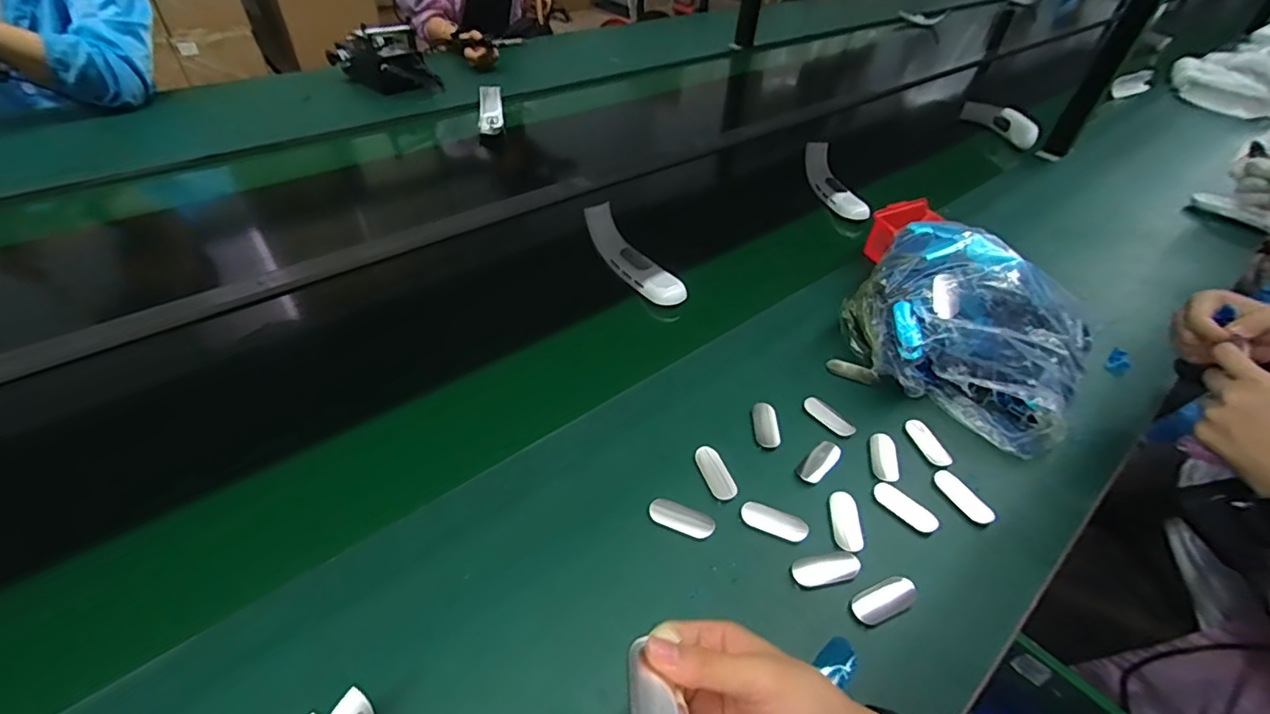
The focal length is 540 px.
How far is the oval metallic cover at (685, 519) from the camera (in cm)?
48.3
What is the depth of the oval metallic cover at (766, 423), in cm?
56.7
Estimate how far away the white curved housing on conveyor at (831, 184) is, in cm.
94.8
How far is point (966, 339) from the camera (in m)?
0.58
